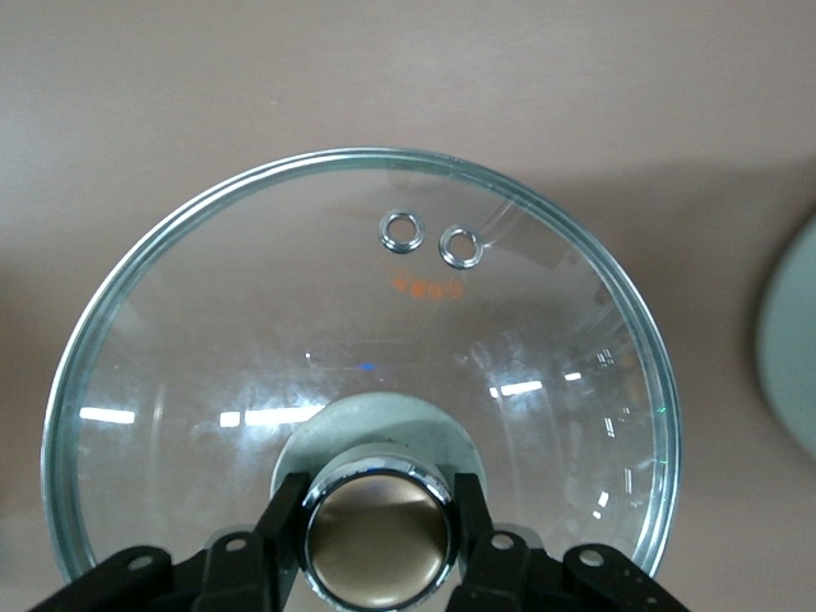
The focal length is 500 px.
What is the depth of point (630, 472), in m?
0.19
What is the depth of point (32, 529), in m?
0.55
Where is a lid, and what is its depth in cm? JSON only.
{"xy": [480, 341], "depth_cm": 20.2}
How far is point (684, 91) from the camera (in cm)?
30.3
